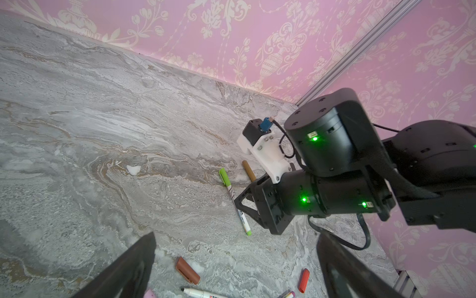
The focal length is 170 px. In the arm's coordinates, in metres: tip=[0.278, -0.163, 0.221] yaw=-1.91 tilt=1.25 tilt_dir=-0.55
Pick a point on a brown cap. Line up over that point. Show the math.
Brown cap: pixel (188, 270)
Spot straight below the gripper: (156, 276)
Error right in the image ≈ 0.039 m
Error up in the image ≈ 0.009 m
Image right, in the arm's axes = (cos(yaw), sin(yaw)) = (cos(-1.91), sin(-1.91)) = (-0.333, -0.943)
Image up, in the arm's axes = (-sin(yaw), cos(yaw)) = (0.943, -0.333)
Move = error right * image right + error up * image up = 0.039 * (-0.333, -0.943) + 0.009 * (0.943, -0.333) = (-0.005, -0.040) m
Goal = tip + move = (0.278, -0.163) + (-0.005, -0.040) = (0.273, -0.203) m
Distance to move = sqrt((-0.005)^2 + (-0.040)^2) = 0.040 m
Already lined up (within 0.02 m)? 0.040 >= 0.02, so no
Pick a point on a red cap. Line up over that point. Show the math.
Red cap: pixel (303, 280)
Spot straight below the gripper: (156, 276)
Error right in the image ≈ 0.281 m
Error up in the image ≈ 0.005 m (measured parallel to the ground, though from here the point appears below the landing spot)
Image right, in the arm's axes = (cos(yaw), sin(yaw)) = (cos(-1.91), sin(-1.91)) = (-0.333, -0.943)
Image up, in the arm's axes = (-sin(yaw), cos(yaw)) = (0.943, -0.333)
Move = error right * image right + error up * image up = 0.281 * (-0.333, -0.943) + 0.005 * (0.943, -0.333) = (-0.089, -0.267) m
Goal = tip + move = (0.278, -0.163) + (-0.089, -0.267) = (0.189, -0.430) m
Distance to move = sqrt((-0.089)^2 + (-0.267)^2) = 0.281 m
Already lined up (within 0.02 m)? 0.281 >= 0.02, so no
